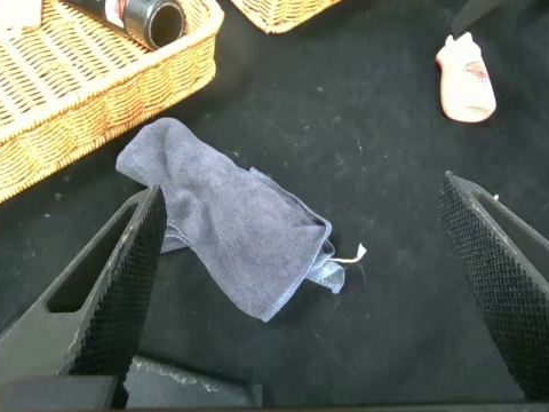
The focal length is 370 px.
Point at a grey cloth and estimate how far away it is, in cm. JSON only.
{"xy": [233, 223], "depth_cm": 26.3}
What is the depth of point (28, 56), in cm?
32.6
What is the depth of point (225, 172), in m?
0.281
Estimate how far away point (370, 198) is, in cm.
34.3
